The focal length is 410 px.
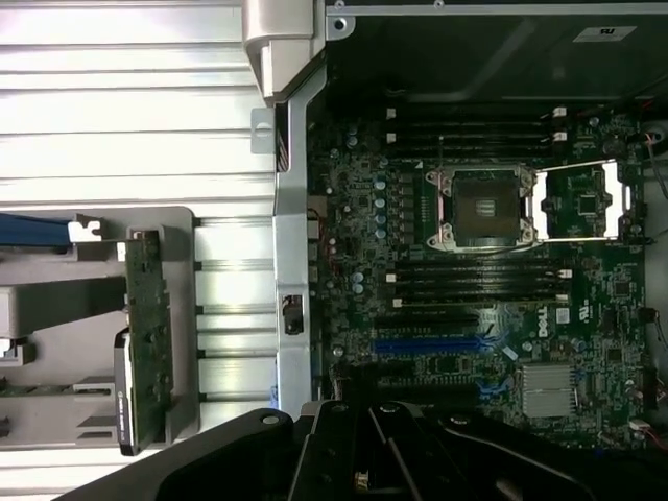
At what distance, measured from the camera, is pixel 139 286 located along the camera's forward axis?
0.299 m

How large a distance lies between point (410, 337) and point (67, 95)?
1.233 feet

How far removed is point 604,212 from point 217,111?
0.335 m

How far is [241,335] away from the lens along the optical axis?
37.1 cm

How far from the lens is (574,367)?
1.149 feet

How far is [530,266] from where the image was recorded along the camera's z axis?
1.159ft

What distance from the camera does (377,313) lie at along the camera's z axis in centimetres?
35.3

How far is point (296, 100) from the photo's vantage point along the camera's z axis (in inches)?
8.60

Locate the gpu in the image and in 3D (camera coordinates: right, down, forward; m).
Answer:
[148, 332], at (-0.140, 0.058, 0.310)

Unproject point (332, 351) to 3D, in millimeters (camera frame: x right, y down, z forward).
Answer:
(0, 82, 353)

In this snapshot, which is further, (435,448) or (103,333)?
(103,333)

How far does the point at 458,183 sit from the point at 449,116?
58mm

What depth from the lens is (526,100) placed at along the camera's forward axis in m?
0.351

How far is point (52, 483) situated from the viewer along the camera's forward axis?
36.9cm

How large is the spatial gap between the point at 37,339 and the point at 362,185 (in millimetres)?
319

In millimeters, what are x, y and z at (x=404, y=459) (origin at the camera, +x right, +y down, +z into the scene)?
(14, 40, 81)

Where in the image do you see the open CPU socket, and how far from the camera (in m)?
[482,208], 0.353 m

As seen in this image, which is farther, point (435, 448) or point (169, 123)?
point (169, 123)
